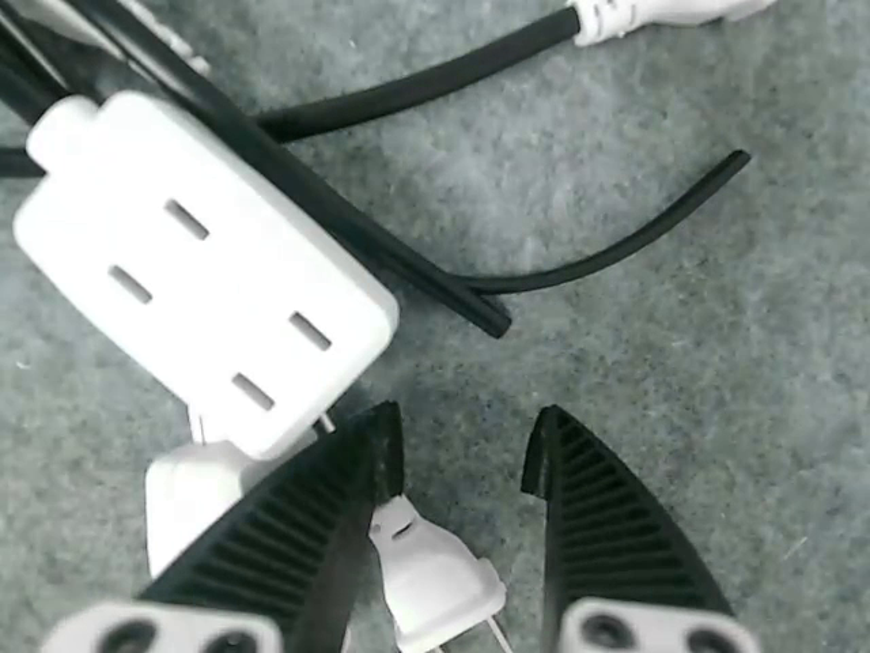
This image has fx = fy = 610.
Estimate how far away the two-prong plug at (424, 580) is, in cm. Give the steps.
True size ≈ 2.2 cm
Opposite edges: (384, 590), (491, 564)
Size in the image = √((491 − 384)² + (590 − 564)²) = 110 px
Depth = focal length × true size / size in the image = 610 × 2.2 / 110 = 12.2 cm
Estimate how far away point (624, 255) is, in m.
0.130
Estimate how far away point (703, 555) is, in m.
0.144
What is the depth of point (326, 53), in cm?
12.0
